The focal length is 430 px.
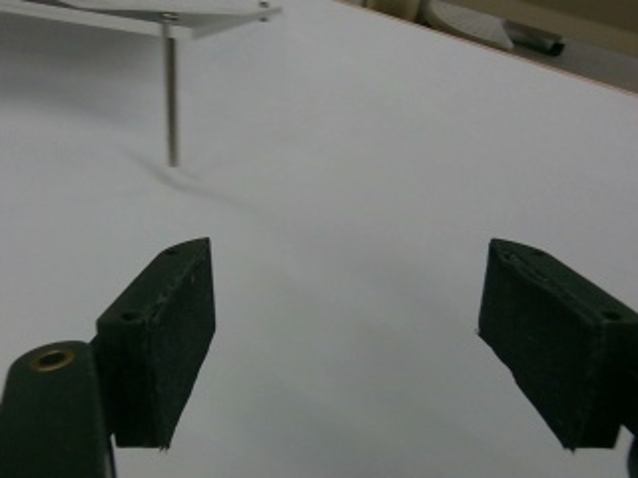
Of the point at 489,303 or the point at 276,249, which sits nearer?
the point at 489,303

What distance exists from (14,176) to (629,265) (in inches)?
12.50

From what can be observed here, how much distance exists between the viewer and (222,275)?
191 mm

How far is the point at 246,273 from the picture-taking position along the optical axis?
19.2cm

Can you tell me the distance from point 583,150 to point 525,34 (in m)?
1.74

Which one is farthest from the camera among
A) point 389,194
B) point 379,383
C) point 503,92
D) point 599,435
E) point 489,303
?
point 503,92

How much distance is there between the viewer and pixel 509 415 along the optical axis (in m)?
0.16

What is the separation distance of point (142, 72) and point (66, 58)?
0.06 meters

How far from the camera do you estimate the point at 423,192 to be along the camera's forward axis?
0.24 metres

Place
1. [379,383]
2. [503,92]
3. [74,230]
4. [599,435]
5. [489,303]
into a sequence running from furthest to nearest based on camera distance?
[503,92] > [74,230] > [379,383] > [489,303] > [599,435]

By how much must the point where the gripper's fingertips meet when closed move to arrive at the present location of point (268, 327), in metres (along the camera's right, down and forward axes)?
(-0.028, 0.030, 0.063)

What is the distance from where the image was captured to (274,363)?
0.17 meters

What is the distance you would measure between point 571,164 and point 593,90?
0.12m

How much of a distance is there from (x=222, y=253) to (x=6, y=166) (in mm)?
129

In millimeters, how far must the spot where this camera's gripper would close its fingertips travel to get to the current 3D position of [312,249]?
94

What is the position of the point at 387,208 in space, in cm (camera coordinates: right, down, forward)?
(3.7, -1.6, 23.2)

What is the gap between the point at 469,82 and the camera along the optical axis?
0.34 meters

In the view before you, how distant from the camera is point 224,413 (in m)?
0.15

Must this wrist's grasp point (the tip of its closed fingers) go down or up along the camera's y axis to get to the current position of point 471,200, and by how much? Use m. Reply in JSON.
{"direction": "up", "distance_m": 0.028}

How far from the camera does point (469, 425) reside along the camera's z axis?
15.8 cm

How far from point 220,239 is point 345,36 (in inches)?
9.85

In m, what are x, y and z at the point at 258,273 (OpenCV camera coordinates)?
(-0.027, 0.016, 0.193)

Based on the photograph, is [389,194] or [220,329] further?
[389,194]

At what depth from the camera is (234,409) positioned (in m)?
0.15

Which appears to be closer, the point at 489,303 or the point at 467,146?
the point at 489,303

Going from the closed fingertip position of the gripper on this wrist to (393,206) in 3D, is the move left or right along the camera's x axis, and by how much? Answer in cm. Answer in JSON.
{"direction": "right", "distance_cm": 3.3}

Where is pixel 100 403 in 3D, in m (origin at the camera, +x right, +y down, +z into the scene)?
(-0.029, 0.022, 0.057)
